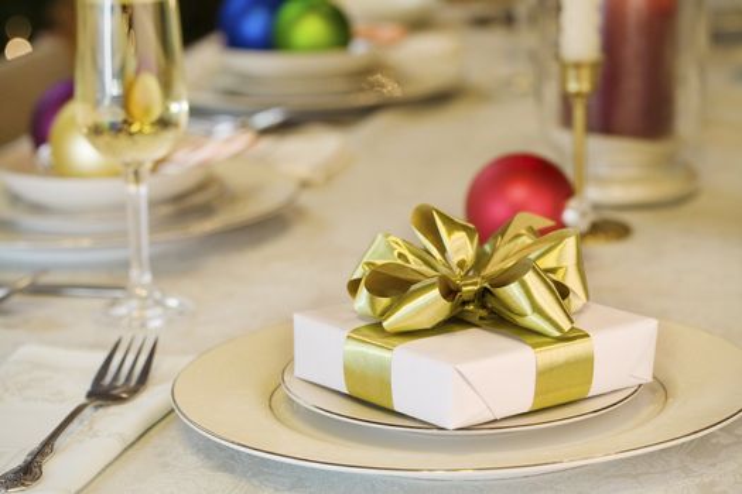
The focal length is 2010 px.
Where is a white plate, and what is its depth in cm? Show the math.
Position in the image: (417, 426)
Endpoints: (284, 390), (635, 395)
Apparent size = sqrt((635 - 284)^2 + (395 - 390)^2) = 351 px
Actual size: about 17.4 cm
Distance = focal length * actual size / apparent size = 2010 * 17.4 / 351 = 99.6 cm
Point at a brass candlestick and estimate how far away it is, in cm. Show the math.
Position in the image: (580, 202)
Endpoints: (574, 62), (594, 240)
Apparent size = sqrt((594 - 574)^2 + (240 - 62)^2) = 179 px
Actual size: about 12.6 cm
Distance = focal length * actual size / apparent size = 2010 * 12.6 / 179 = 141.5 cm
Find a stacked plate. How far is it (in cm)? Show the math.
Position in the image: (332, 78)
Endpoints: (191, 92), (460, 64)
Apparent size = sqrt((460 - 191)^2 + (92 - 64)^2) = 270 px
Actual size: about 25.5 cm
Distance = focal length * actual size / apparent size = 2010 * 25.5 / 270 = 189.8 cm
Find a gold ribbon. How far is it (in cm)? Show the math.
Position in the image: (474, 295)
Endpoints: (355, 298), (587, 295)
Apparent size = sqrt((587 - 355)^2 + (298 - 295)^2) = 232 px
Actual size: about 11.8 cm
Distance = focal length * actual size / apparent size = 2010 * 11.8 / 232 = 102.2 cm
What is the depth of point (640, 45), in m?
1.508
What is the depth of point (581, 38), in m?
1.404
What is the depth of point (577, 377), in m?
0.996
